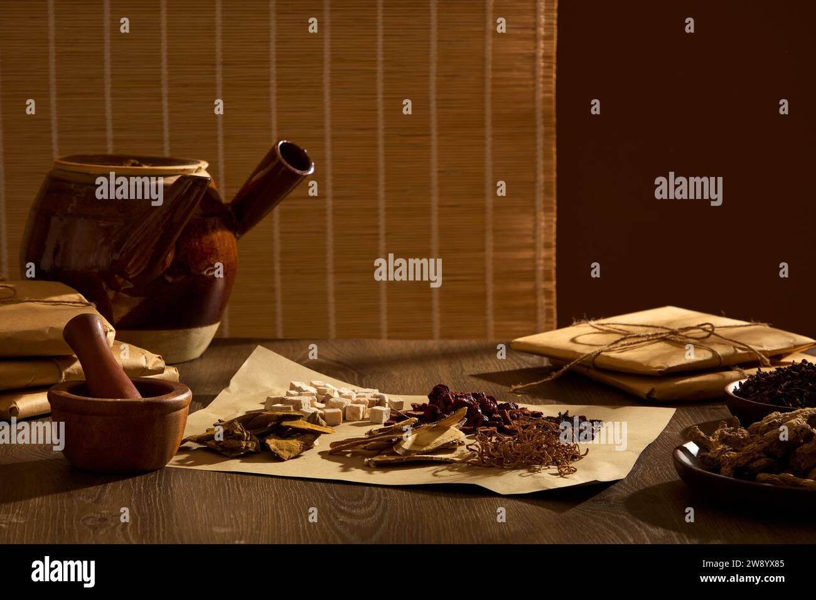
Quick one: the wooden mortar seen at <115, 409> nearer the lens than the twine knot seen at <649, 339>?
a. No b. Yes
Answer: b
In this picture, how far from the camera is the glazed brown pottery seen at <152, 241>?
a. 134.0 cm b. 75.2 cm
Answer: a
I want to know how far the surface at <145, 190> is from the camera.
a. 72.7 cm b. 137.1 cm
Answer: b
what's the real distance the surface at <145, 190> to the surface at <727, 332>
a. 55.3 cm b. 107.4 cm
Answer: a
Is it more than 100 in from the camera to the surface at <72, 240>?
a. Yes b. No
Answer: b
